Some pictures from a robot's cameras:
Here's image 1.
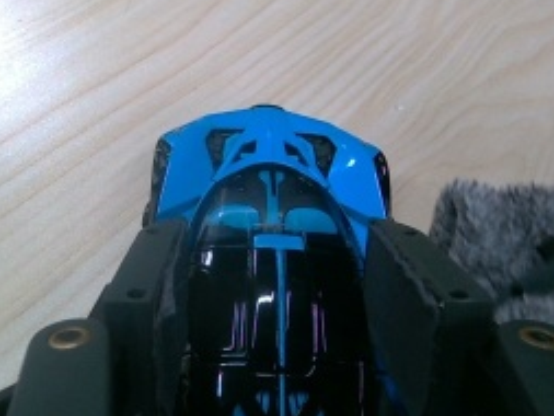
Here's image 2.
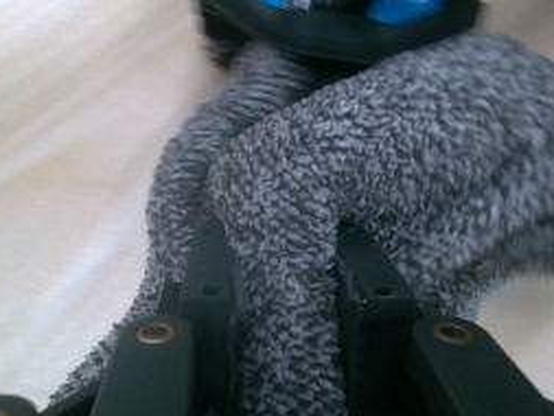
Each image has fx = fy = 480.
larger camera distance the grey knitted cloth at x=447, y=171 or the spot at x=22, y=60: The spot at x=22, y=60
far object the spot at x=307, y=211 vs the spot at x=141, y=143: The spot at x=141, y=143
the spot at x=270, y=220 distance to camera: 83 millimeters
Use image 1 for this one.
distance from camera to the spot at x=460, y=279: 75 millimeters
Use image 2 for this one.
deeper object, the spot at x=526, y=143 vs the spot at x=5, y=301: The spot at x=5, y=301
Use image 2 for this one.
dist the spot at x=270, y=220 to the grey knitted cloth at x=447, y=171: 33 millimeters
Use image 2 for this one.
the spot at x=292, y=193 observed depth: 84 millimeters
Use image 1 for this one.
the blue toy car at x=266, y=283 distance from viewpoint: 91 millimeters
